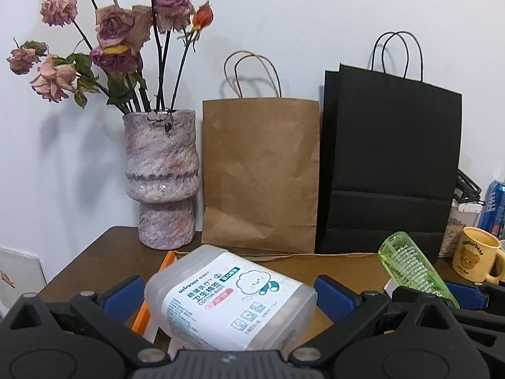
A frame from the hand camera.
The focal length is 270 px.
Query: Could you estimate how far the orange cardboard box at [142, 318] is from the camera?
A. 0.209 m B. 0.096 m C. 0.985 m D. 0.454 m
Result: A.
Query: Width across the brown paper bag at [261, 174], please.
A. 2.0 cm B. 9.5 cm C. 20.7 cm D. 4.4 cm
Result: C.
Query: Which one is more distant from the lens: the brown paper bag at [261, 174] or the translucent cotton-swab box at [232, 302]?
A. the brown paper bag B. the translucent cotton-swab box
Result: A.
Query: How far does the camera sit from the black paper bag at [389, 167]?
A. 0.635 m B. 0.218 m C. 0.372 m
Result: C.
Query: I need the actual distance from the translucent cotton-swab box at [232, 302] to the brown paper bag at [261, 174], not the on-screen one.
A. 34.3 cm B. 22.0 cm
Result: A.
